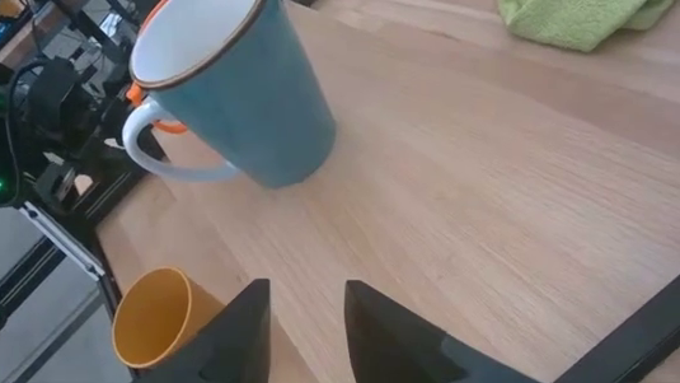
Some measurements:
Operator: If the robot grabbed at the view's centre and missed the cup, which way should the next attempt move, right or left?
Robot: left
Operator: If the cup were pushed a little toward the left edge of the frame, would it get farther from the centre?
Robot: yes
